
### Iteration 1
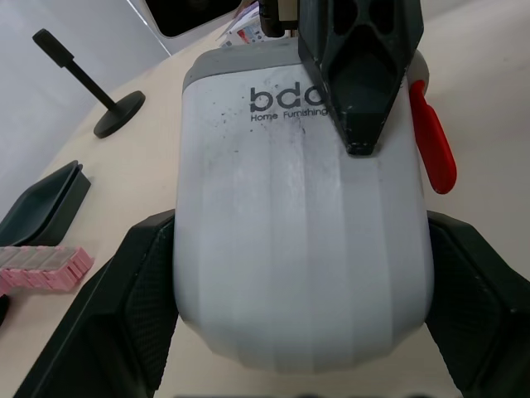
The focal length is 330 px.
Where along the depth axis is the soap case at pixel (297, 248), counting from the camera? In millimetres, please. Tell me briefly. About 67 millimeters from the camera.
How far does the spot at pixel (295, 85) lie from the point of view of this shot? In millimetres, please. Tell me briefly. 81 millimeters from the camera.

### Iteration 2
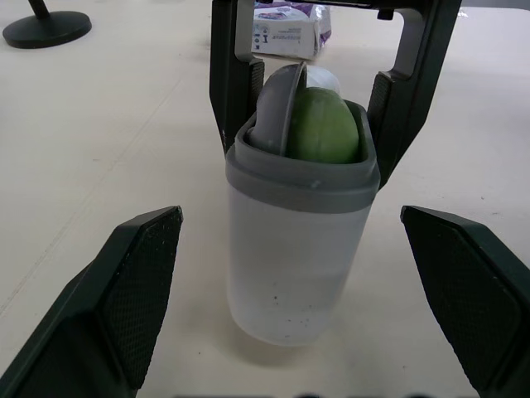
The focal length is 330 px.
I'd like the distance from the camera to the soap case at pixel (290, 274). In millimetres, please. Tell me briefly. The depth is 98 millimeters.
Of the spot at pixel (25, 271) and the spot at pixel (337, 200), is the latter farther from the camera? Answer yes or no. no
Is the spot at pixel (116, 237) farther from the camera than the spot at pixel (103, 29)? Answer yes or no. no

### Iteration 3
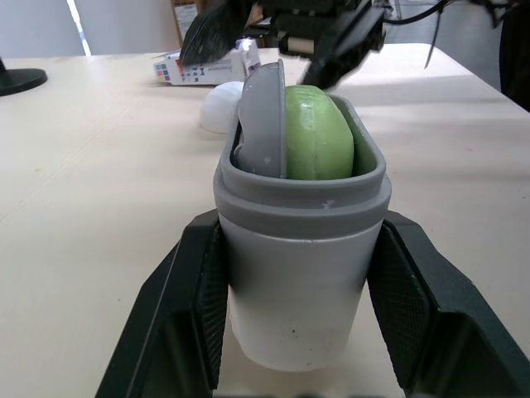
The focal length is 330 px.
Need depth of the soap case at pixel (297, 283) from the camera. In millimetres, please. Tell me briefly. It's roughly 75 millimeters from the lens.

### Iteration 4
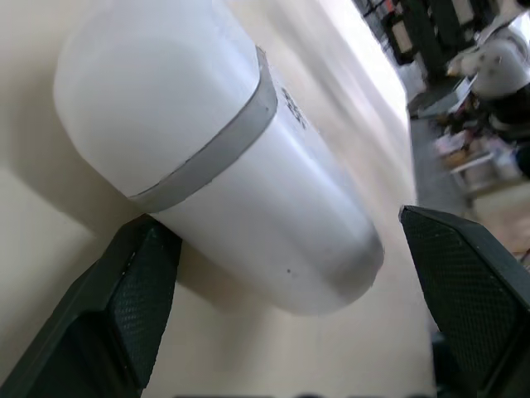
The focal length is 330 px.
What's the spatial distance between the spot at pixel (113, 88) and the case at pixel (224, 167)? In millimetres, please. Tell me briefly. Around 25 millimeters.
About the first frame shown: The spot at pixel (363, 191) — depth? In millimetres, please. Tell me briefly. Somewhere near 69 millimeters.
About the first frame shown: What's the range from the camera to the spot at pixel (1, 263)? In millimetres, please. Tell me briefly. I'd estimate 267 millimeters.
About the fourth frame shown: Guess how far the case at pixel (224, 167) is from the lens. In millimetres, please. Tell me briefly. Its depth is about 66 millimeters.
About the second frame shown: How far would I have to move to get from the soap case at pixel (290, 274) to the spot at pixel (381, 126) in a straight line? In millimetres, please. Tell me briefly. The distance is about 56 millimeters.
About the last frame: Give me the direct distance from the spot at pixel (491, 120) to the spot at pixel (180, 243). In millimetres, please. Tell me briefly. I'd say 289 millimeters.
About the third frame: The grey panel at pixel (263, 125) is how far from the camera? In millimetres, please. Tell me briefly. Somewhere near 74 millimeters.
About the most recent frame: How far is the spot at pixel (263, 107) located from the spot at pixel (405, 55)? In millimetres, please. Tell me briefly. Best guess: 207 millimeters.
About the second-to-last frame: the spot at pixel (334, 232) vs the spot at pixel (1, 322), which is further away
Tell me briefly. The more distant is the spot at pixel (1, 322).
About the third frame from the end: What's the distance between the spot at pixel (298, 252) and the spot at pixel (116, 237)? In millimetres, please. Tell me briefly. It comes to 47 millimeters.
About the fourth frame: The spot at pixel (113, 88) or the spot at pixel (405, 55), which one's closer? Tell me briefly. That's the spot at pixel (113, 88).
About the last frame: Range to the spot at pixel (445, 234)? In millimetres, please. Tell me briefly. Roughly 75 millimeters.
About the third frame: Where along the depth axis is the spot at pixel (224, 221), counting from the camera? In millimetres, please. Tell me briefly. Maybe 77 millimeters.
